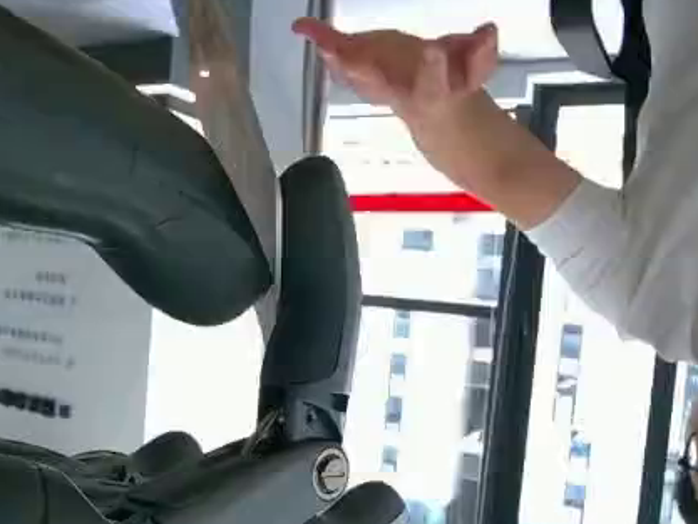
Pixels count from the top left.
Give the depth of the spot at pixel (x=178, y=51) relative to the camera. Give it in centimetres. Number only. 311
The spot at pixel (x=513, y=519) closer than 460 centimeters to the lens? Yes.
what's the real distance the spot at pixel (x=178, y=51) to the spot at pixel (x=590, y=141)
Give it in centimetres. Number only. 189
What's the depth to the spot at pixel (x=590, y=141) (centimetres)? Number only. 346
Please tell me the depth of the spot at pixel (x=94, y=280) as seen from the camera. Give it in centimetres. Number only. 312
